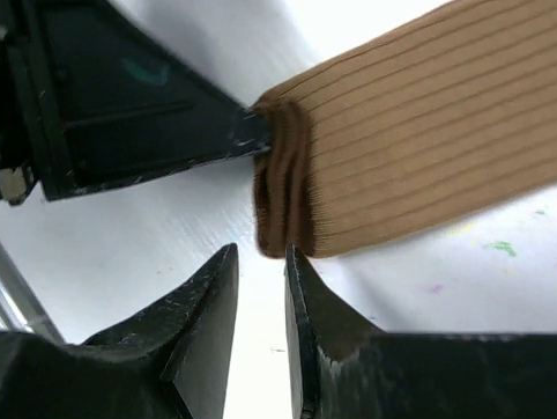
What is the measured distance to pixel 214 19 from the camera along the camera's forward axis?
20.9cm

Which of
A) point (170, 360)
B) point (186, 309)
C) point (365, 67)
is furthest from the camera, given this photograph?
point (365, 67)

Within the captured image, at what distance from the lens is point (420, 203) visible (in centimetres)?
17.9

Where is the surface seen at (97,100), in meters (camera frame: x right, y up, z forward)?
(-0.061, 0.037, 0.151)

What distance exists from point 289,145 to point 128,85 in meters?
0.07

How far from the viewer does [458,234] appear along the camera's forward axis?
177mm

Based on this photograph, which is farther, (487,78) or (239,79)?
(239,79)

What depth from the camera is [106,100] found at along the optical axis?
6.02 inches

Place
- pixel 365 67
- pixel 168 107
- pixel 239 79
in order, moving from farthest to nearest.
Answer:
pixel 239 79 → pixel 365 67 → pixel 168 107

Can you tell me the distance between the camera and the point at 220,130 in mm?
174

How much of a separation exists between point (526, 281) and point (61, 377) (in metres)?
0.17

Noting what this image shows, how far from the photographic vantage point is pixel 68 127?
0.15 meters

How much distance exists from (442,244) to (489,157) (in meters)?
0.04

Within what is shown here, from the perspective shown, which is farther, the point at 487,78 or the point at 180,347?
the point at 487,78

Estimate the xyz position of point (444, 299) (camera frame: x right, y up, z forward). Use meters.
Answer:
(0.066, -0.036, 0.181)

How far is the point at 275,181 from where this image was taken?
0.19 metres

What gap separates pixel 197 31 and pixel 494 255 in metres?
0.16

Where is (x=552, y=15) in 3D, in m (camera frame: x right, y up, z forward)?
(0.097, 0.068, 0.157)

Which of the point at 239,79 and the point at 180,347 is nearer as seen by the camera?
the point at 180,347

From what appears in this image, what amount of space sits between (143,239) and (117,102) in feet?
0.32

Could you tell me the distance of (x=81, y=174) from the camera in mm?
153

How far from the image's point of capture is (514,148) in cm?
16.5

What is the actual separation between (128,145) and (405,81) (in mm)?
108
